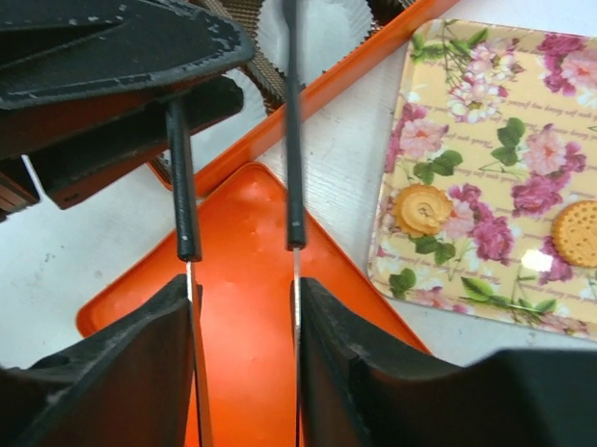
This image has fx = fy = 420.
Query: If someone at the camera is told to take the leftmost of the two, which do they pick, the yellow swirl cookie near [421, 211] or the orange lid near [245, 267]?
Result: the orange lid
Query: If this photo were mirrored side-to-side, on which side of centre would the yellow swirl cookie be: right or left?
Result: left
